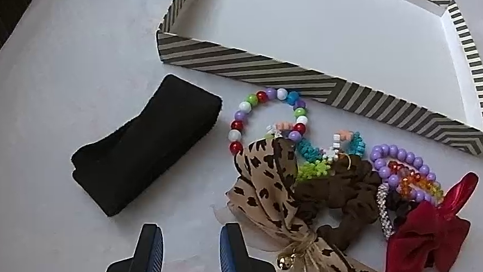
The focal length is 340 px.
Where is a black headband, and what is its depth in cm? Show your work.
Location: (146, 145)
Edge pixels: (86, 192), (201, 88)
Size in pixels = √((201 − 86)² + (192 − 88)²) = 155 px
Real size ≈ 10.6 cm
Distance = focal length × real size ÷ size in pixels = 340 × 10.6 ÷ 155 = 23.3 cm
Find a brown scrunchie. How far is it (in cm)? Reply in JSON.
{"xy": [345, 197], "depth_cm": 20.7}
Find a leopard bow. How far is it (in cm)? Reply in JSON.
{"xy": [274, 218], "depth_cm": 19.8}
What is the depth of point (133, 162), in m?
0.210
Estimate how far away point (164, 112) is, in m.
0.224
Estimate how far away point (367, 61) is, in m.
0.291
